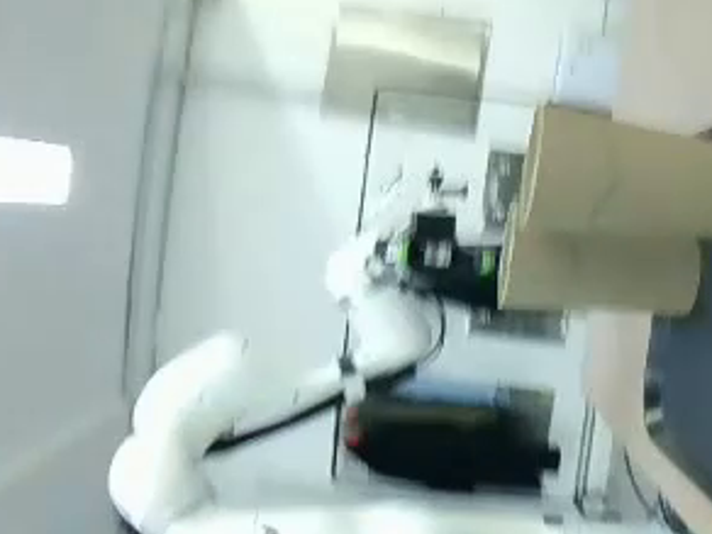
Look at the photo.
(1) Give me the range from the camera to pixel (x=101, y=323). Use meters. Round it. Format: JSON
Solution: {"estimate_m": 3.9}
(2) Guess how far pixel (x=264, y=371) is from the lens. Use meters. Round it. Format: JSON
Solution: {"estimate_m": 1.1}
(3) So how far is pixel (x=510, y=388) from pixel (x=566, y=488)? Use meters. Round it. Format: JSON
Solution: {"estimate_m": 0.6}
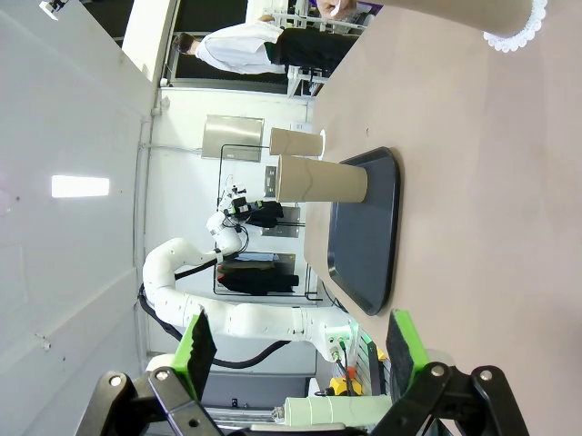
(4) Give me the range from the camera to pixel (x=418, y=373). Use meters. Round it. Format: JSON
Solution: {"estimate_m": 0.1}
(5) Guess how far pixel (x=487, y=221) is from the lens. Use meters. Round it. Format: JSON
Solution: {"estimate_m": 0.3}
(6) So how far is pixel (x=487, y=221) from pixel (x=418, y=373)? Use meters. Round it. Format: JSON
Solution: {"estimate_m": 0.2}
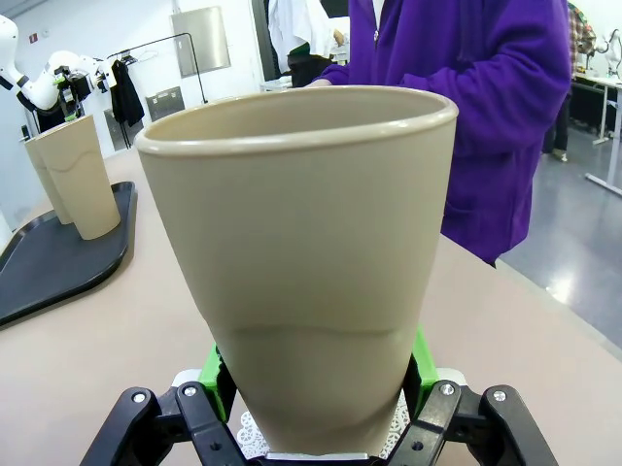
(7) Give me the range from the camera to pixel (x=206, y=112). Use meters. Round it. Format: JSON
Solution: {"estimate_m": 0.1}
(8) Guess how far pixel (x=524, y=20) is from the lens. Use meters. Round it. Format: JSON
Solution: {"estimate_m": 0.3}
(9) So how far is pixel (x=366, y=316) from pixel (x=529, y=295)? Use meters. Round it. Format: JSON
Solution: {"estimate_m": 0.2}
